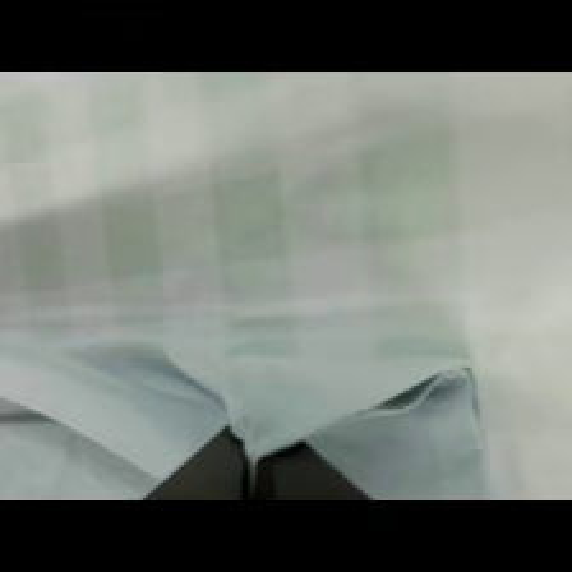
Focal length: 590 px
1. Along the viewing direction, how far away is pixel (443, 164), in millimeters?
231mm
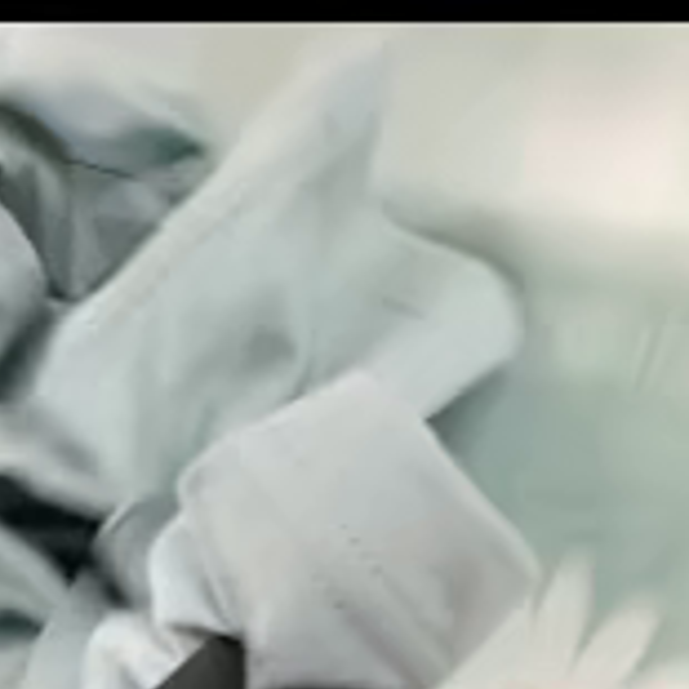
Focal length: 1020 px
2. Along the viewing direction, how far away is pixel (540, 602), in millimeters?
301mm
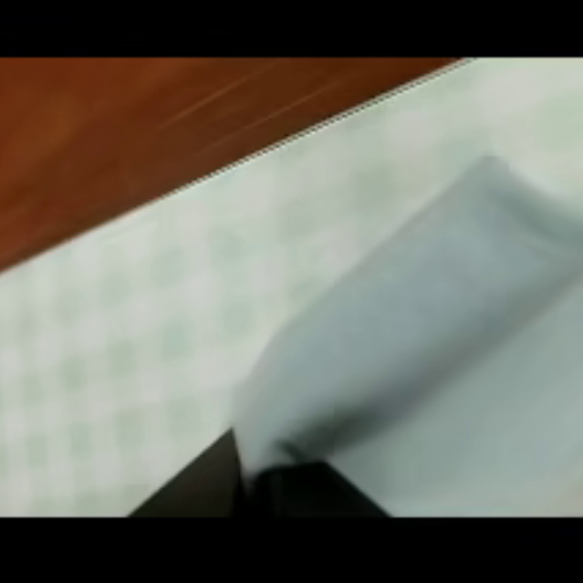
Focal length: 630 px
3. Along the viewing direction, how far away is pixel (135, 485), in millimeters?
651mm
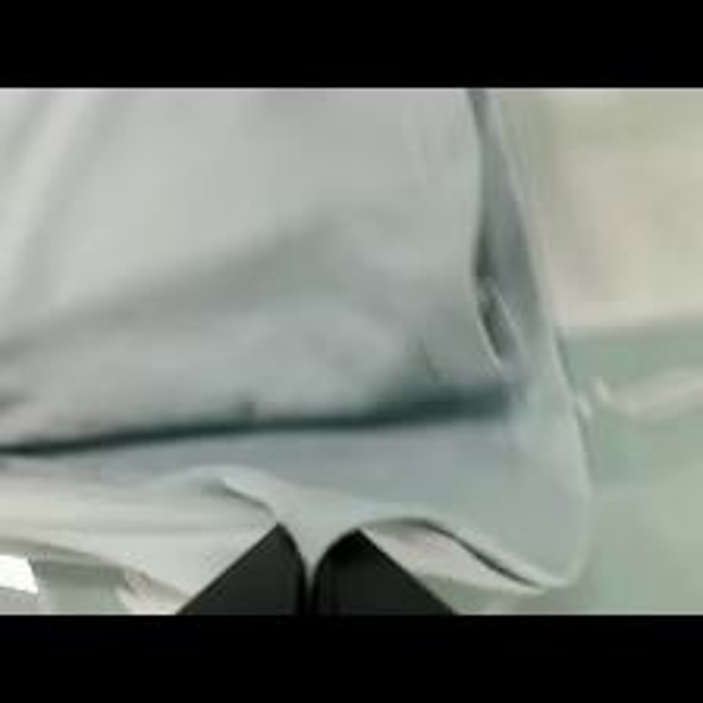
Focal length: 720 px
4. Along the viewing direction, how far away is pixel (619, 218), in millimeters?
188mm
